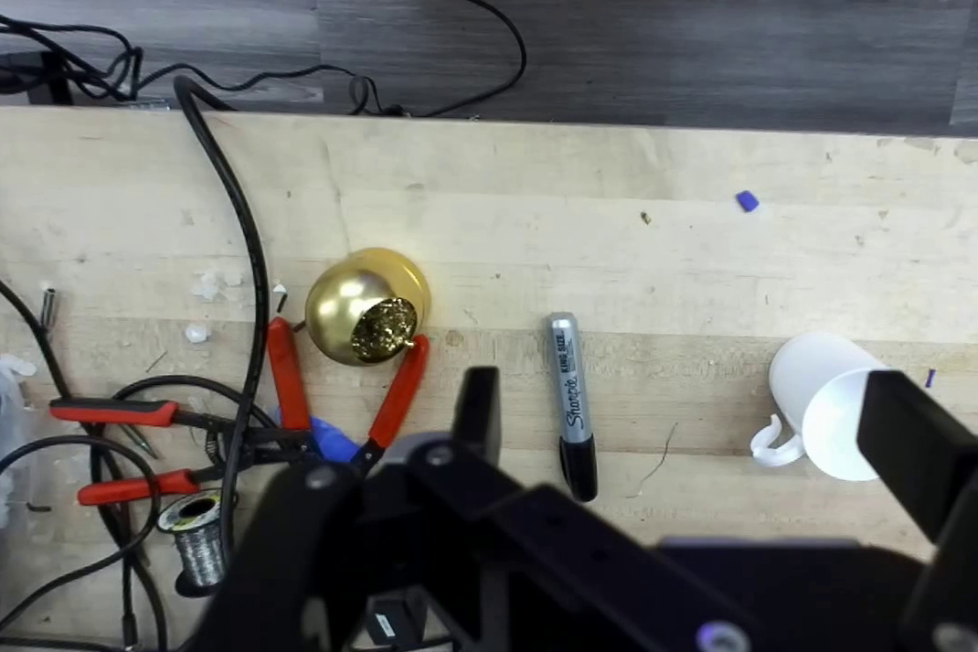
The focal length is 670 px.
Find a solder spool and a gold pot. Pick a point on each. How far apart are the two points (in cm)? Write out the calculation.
Solder spool: at (189, 518), depth ≈ 46.1 cm
Gold pot: at (367, 303), depth ≈ 38.8 cm
Difference in the image plane ≈ 20.4 cm
Depth difference = 46.1 − 38.8 = 7.3 cm
Distance = √(difference in the image plane² + depth difference²) = √(20.4² + 7.3²) = 21.7 cm
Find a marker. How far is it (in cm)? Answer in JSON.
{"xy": [579, 463], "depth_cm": 47.0}
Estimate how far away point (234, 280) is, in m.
0.449
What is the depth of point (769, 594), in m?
0.086
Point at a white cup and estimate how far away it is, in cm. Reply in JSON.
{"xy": [819, 371], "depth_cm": 40.0}
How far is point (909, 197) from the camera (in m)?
0.432
